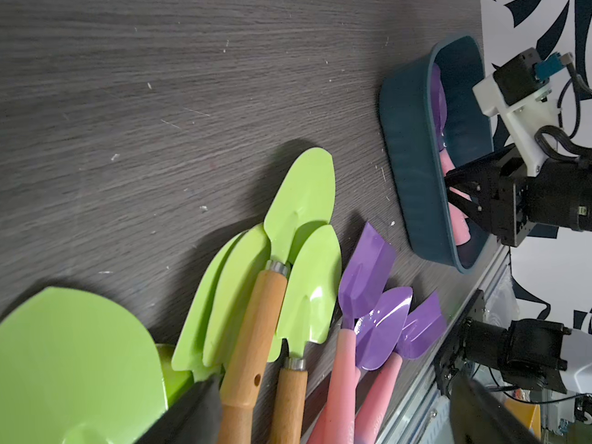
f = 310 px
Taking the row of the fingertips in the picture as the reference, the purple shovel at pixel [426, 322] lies above it.
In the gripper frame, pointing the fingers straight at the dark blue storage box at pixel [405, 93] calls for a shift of 7.3 centimeters to the right and 6.1 centimeters up.
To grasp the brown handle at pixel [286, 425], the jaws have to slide left.
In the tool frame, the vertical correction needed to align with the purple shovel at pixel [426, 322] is 19.5 centimeters down.
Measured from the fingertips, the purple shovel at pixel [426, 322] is 33.3 centimeters away.
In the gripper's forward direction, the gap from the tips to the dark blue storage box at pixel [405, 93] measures 25.0 centimeters.
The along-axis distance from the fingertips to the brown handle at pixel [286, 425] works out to 7.2 centimeters.
